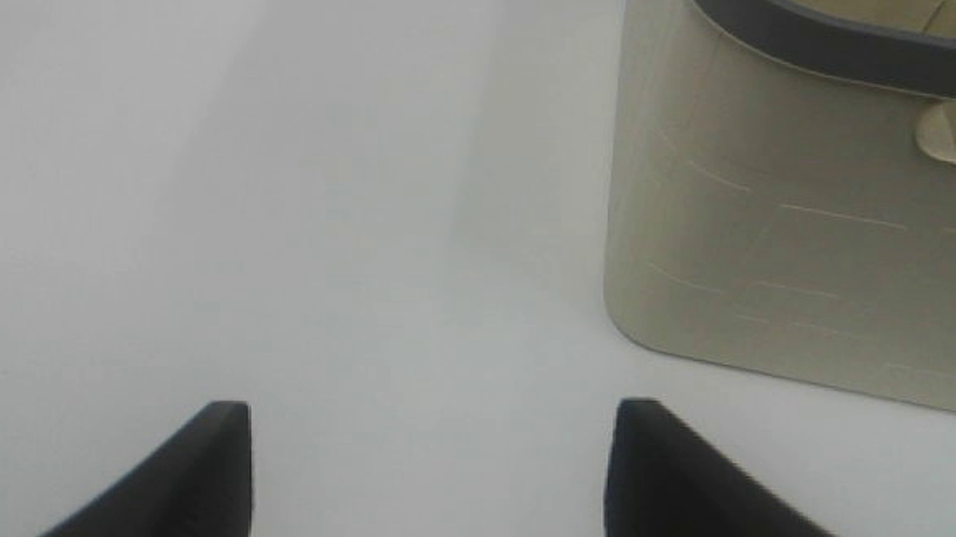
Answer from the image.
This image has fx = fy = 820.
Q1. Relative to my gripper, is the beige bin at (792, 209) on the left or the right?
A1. right

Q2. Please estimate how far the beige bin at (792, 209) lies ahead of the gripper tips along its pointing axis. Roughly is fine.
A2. approx. 18 cm

